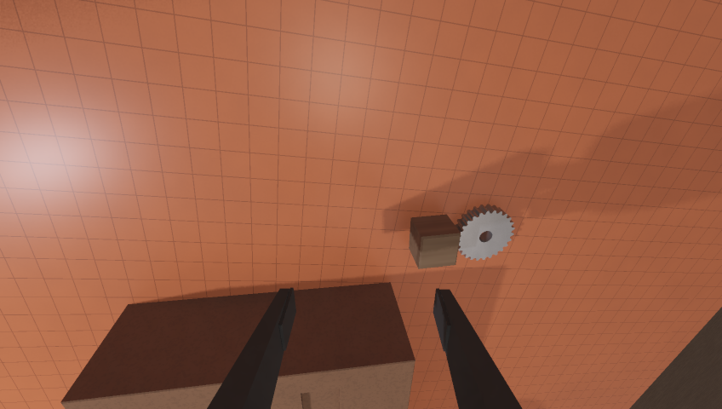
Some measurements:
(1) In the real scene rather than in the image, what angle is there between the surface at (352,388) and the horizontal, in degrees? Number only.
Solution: 0
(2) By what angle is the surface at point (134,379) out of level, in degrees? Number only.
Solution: 90
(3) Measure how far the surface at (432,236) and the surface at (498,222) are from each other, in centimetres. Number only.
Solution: 5
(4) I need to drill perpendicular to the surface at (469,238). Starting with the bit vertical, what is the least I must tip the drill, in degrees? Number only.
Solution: 0
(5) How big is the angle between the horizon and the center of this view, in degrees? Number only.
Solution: 61
